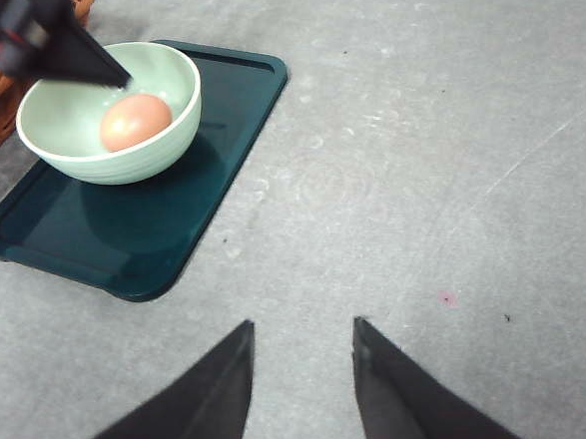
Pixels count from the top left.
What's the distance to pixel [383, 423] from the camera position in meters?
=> 0.091m
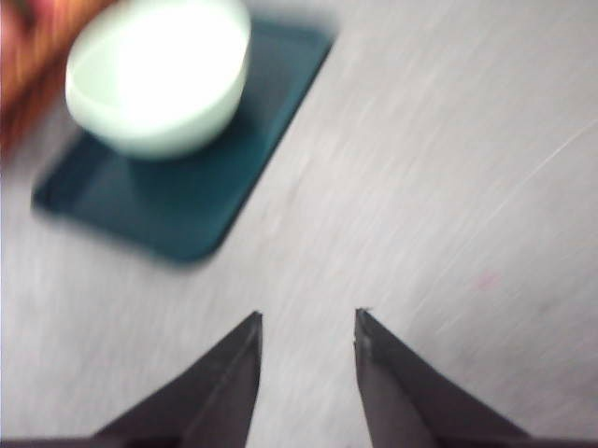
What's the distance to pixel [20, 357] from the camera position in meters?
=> 0.274m
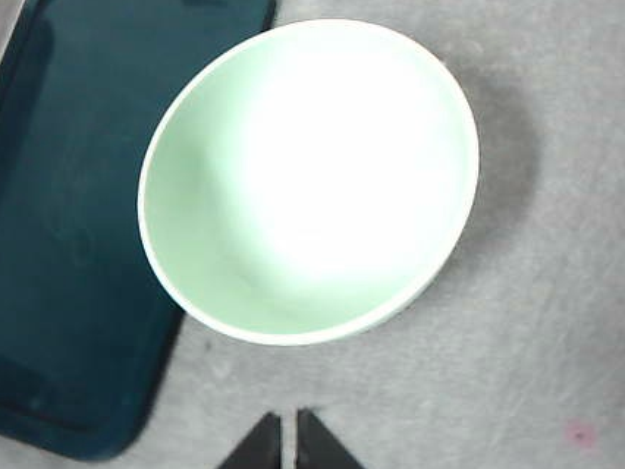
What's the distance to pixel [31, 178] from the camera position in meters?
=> 0.359m
